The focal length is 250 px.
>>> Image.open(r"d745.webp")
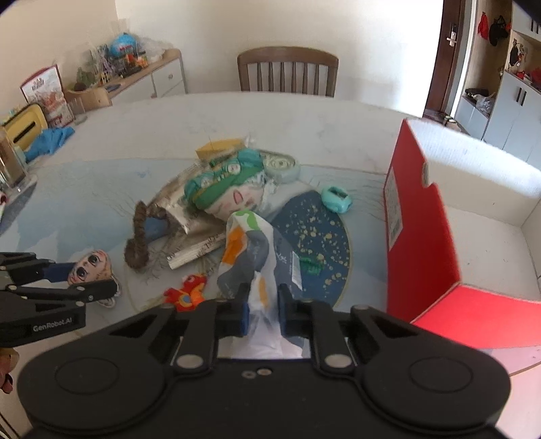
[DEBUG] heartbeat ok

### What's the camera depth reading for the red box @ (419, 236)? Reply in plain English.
6.6 inches, roughly.

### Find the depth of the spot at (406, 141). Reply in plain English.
8.7 inches or so.

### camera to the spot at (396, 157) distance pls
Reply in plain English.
Roughly 9.8 inches from the viewpoint.

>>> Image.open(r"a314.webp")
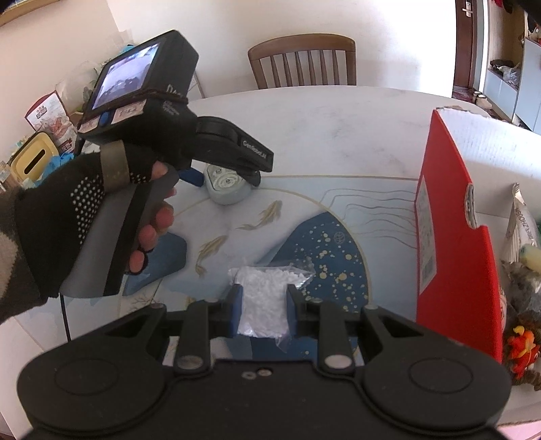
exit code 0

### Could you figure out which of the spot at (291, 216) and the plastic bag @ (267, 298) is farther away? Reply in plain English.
The spot at (291, 216) is the farther one.

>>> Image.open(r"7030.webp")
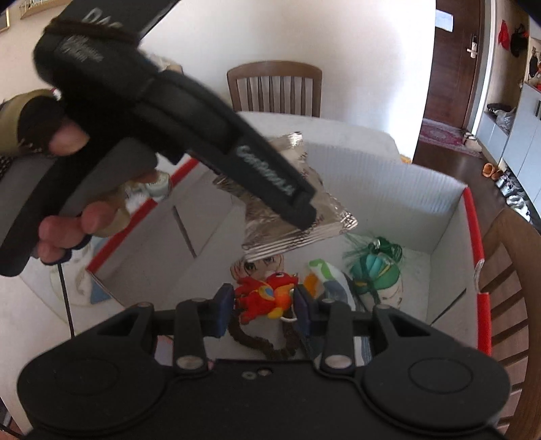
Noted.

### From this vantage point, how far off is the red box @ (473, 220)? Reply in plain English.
6.2 inches or so.

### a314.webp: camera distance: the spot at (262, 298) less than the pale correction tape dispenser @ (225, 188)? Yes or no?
yes

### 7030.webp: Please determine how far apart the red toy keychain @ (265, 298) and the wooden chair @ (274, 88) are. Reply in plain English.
I'd say 46.7 inches.

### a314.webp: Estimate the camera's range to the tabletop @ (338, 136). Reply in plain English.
12.8 inches or so.

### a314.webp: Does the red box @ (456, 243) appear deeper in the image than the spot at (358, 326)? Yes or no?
yes

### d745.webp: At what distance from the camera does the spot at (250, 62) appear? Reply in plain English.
36.6 inches.

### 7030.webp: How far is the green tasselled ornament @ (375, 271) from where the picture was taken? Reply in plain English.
The green tasselled ornament @ (375, 271) sits about 7.2 inches away.

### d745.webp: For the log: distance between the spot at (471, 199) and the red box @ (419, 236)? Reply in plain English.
Estimated: 7.8 inches.

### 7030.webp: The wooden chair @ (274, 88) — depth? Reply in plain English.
It's 42.2 inches away.

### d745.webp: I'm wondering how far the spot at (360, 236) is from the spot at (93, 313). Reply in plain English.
Straight line: 11.7 inches.

